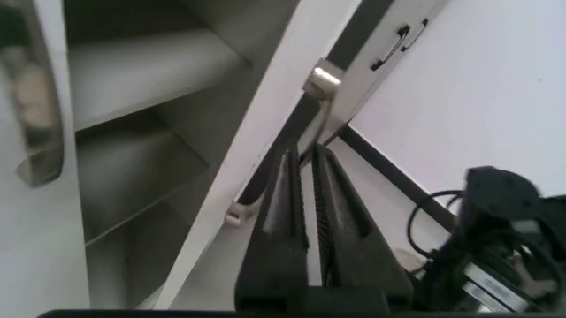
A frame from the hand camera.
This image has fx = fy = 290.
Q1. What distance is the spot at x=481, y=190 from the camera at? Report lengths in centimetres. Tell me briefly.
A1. In this image, the depth of the spot at x=481, y=190 is roughly 25.3 centimetres.

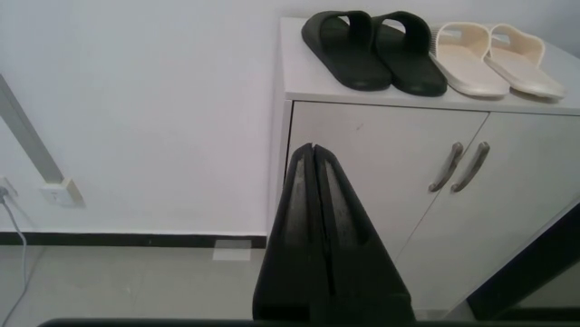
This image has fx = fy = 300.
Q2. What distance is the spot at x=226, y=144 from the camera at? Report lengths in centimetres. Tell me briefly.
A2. In this image, the depth of the spot at x=226, y=144 is roughly 61.6 centimetres.

